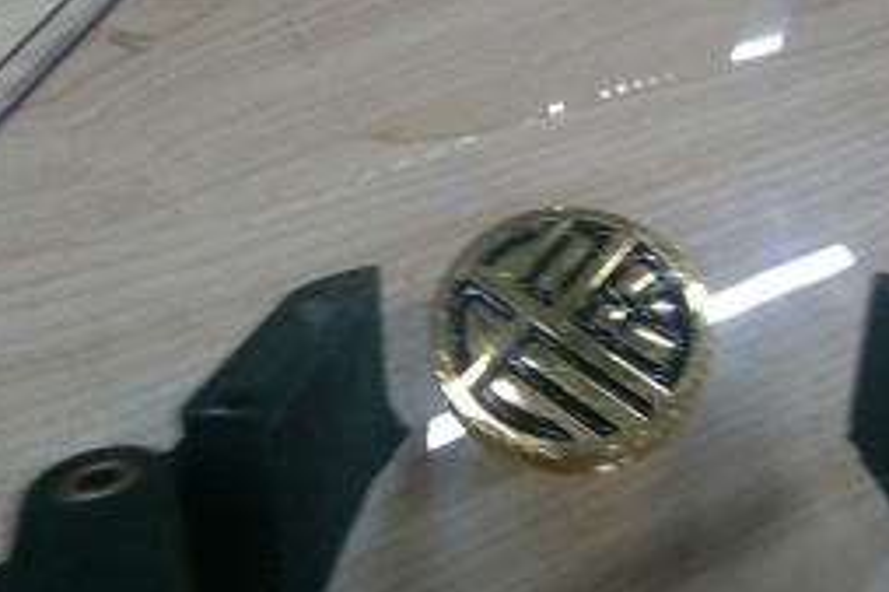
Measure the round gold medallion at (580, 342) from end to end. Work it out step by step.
Actual span ≈ 3.1 cm
Endpoints: (440, 295), (699, 382)
Apparent span = √((699 - 440)² + (382 - 295)²) = 273 px
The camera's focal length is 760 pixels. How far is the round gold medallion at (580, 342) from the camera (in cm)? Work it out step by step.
Distance = focal length × actual span / apparent span = 760 × 3.1 / 273 = 8.6 cm
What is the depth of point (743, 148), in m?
0.144
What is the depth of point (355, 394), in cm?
8.5
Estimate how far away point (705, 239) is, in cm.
13.4
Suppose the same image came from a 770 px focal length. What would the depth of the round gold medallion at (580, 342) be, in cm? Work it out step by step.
Distance = focal length × actual span / apparent span = 770 × 3.1 / 273 = 8.7 cm
